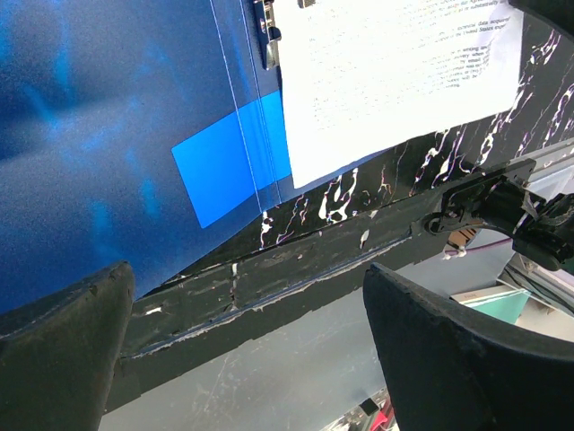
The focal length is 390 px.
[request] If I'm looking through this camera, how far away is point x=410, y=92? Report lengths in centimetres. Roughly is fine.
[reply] I'd say 35 centimetres.
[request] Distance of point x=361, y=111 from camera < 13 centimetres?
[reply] No
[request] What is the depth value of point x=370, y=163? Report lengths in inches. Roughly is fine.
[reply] Looks like 15 inches.
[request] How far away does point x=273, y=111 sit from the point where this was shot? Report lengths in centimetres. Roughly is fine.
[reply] Around 27 centimetres.
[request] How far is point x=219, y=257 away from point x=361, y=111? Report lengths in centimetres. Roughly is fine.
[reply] Around 17 centimetres.
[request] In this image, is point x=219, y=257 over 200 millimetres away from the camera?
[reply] Yes
